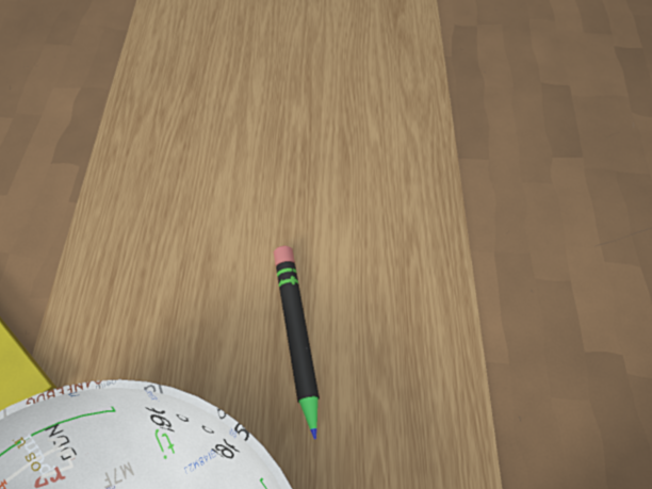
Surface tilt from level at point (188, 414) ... 69°
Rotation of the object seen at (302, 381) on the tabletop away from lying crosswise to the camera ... 79°
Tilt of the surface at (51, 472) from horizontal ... 45°
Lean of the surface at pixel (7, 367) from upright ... 90°
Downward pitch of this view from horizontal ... 60°
